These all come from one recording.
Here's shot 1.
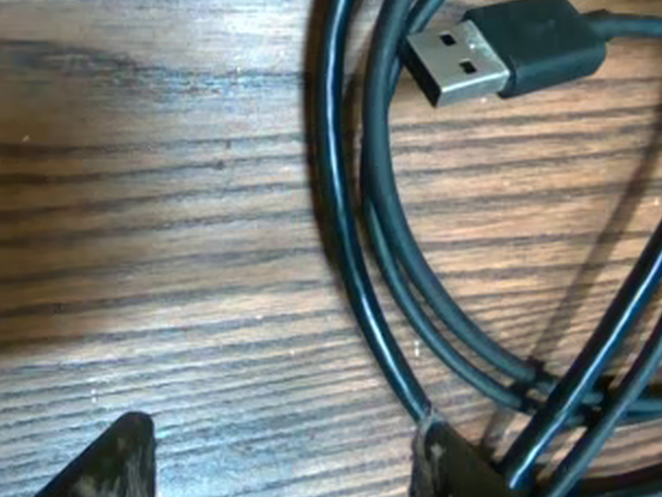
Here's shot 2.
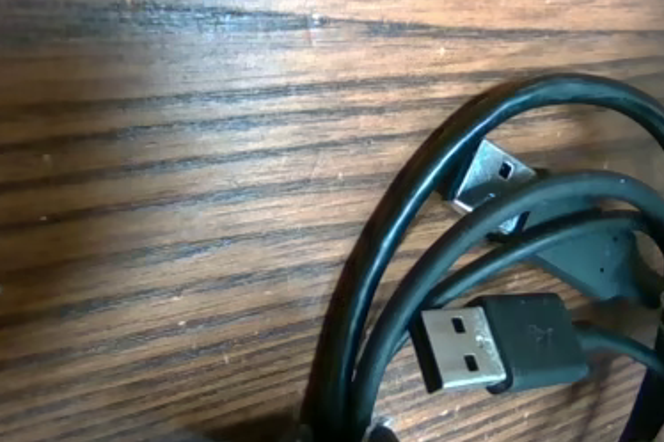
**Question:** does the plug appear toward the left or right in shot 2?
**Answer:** right

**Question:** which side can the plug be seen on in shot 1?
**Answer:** right

